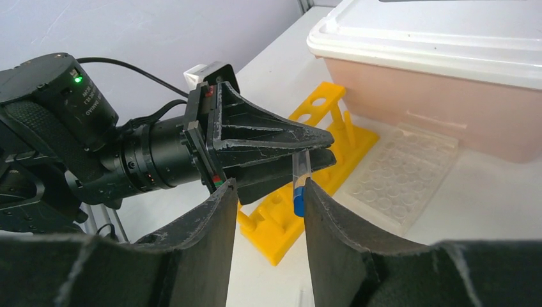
(1) In this image, would the yellow rack at (273, 227) be right or left of the pink bin at (433, 61)?
(A) right (B) left
Solution: B
(2) To reach the yellow rack at (273, 227), which vertical direction in the picture must the pink bin at (433, 61) travel?
(A) up (B) down
Solution: B
